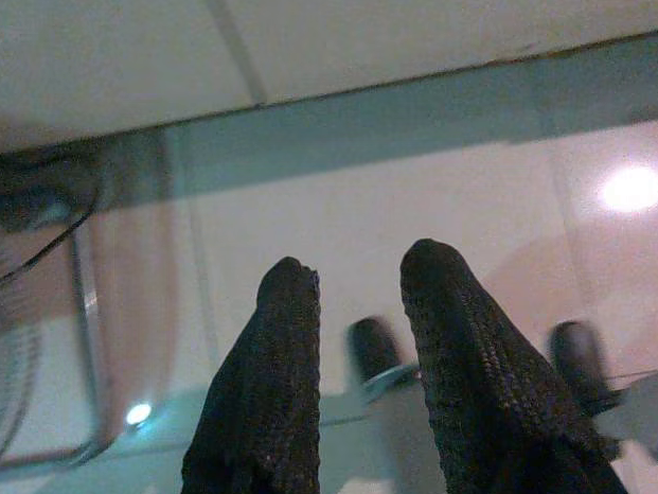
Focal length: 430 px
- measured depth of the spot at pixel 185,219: 69.9 centimetres.
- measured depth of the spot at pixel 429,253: 8.9 centimetres.
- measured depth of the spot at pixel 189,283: 68.9 centimetres.
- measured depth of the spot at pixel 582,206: 65.4 centimetres.
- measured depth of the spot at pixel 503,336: 6.9 centimetres.
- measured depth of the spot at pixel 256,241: 69.0 centimetres.
